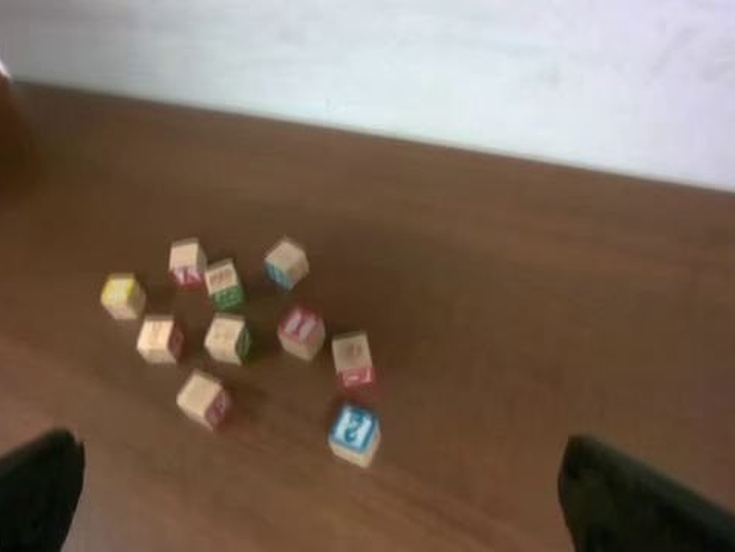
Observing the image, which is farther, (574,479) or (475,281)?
(475,281)

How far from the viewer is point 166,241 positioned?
1.867 ft

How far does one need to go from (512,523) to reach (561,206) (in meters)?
0.325

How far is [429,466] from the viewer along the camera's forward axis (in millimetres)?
386

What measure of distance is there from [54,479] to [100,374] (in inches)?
17.28

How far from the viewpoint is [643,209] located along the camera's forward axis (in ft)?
1.737

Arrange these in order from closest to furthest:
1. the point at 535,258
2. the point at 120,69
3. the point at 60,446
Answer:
the point at 60,446
the point at 535,258
the point at 120,69

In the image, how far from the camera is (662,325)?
0.445 meters

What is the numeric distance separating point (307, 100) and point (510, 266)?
354mm

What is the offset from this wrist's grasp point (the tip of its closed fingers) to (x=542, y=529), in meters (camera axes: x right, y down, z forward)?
(0.130, 0.140, 0.260)

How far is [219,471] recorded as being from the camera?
1.297ft

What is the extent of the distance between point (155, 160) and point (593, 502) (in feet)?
2.319

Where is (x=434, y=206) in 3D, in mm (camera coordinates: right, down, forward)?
(73, -78, 563)

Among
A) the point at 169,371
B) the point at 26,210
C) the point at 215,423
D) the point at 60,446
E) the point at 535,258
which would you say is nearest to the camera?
the point at 60,446

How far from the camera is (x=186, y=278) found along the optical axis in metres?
0.514

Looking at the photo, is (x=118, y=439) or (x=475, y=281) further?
(x=475, y=281)

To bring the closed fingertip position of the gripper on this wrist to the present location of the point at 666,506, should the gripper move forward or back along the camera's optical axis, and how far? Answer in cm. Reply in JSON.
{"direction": "back", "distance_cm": 2.3}

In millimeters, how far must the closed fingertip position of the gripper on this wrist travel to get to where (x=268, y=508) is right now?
323

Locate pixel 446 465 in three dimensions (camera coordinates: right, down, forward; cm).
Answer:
(5.9, 14.4, 38.6)

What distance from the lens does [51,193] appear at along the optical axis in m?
0.652

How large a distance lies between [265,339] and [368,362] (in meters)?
0.115

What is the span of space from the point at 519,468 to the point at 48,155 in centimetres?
76.3

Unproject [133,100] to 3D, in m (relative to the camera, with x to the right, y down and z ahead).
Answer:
(-0.389, -0.292, 0.790)

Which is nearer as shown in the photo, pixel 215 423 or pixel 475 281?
pixel 215 423

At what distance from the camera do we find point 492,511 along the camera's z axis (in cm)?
36.4

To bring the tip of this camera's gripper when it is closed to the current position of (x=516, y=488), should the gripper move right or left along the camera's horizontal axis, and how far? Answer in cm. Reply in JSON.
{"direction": "right", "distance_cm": 11.7}

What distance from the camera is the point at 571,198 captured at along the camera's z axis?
549mm
